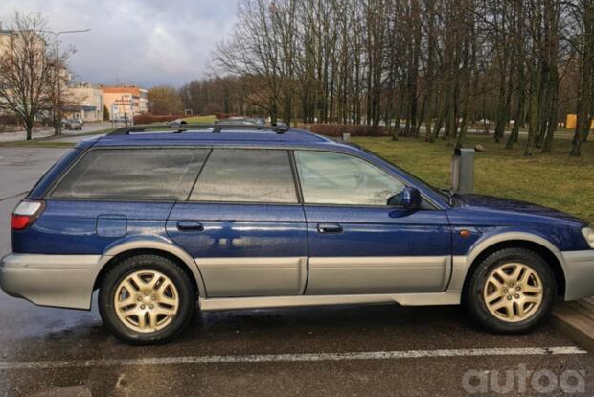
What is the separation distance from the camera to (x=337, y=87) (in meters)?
51.0

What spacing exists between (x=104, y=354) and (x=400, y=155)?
2156 centimetres

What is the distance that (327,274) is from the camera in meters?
4.15

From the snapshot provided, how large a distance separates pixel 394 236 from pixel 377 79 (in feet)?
140

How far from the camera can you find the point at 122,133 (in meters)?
4.68

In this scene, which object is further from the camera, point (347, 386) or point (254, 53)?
point (254, 53)

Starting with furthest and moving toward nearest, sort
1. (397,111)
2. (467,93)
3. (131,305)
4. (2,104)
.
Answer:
(397,111) → (2,104) → (467,93) → (131,305)

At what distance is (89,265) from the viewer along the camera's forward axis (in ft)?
13.3

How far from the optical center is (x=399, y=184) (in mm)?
4373

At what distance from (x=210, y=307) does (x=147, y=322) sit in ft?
1.63

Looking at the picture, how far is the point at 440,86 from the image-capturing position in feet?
115

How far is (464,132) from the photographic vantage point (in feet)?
94.0

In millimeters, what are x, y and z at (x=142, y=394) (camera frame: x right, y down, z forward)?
(-972, 1230, 3453)

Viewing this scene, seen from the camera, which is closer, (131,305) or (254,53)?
(131,305)

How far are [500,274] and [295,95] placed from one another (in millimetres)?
44590

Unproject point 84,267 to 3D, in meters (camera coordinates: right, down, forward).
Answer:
(-1.57, 0.51, 4.04)

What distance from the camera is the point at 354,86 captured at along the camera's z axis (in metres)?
49.7

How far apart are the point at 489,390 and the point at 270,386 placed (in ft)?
4.56

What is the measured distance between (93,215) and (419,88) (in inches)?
1576

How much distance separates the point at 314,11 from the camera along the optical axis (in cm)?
4783

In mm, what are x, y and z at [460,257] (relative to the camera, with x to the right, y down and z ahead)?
(1267, 457, 4261)

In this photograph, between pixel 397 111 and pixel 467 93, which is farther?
pixel 397 111

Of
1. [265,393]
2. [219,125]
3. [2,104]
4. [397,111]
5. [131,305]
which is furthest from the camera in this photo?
[397,111]
